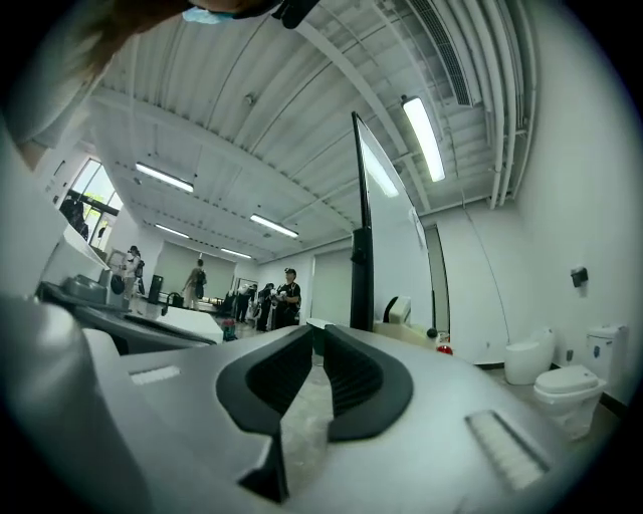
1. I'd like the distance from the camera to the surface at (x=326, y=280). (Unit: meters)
3.96
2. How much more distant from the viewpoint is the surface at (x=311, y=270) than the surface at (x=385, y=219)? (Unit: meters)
3.96
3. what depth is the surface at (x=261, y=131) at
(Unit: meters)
1.43
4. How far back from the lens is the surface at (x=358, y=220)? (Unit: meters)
3.18
